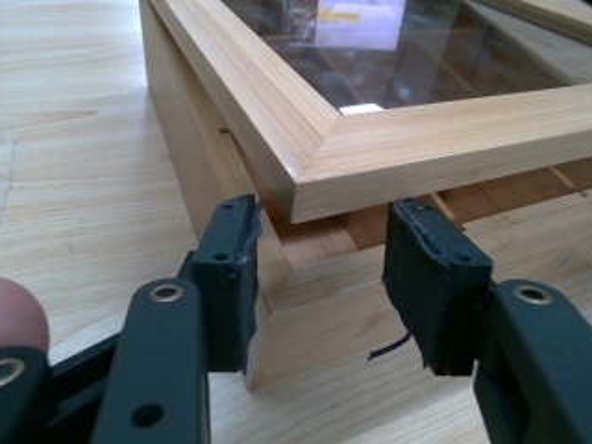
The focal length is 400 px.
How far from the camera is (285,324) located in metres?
0.129

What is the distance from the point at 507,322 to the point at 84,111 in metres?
0.277

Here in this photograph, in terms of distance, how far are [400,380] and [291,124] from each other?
142 millimetres

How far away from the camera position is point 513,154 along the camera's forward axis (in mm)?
102

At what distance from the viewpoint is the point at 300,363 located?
0.554 ft

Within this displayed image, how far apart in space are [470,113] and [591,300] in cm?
19.7

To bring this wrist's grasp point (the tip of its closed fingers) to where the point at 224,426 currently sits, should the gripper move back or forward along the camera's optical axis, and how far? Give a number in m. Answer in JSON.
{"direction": "forward", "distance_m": 0.046}

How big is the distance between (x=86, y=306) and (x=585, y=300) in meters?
0.272

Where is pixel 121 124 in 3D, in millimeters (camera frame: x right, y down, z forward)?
(-115, -64, 259)

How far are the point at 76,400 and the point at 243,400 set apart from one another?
0.118 m

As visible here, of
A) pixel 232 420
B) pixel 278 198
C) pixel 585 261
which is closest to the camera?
pixel 278 198

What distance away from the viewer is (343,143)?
91 millimetres

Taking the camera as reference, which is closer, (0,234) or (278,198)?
(278,198)

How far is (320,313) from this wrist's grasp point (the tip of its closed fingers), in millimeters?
31

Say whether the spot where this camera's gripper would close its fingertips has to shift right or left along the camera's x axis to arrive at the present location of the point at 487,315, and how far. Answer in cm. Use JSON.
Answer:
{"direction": "right", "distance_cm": 2.8}

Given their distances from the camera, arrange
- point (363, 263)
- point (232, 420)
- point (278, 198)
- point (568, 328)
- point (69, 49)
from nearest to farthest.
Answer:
point (568, 328), point (278, 198), point (363, 263), point (232, 420), point (69, 49)

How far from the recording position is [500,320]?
0.219ft

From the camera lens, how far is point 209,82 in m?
0.125

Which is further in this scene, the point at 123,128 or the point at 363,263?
the point at 123,128

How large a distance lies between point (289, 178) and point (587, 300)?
9.43 inches

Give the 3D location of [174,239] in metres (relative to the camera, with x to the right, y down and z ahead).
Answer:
(-0.064, 0.009, 0.211)

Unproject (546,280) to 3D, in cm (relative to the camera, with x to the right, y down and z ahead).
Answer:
(14.5, 3.4, 23.6)

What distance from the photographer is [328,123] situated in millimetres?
96

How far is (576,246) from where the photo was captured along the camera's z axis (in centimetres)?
21.3

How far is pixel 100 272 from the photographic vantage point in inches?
7.55

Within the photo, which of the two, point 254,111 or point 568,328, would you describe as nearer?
point 568,328

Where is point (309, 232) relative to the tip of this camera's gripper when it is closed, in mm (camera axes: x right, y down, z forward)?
(2, -2, 110)
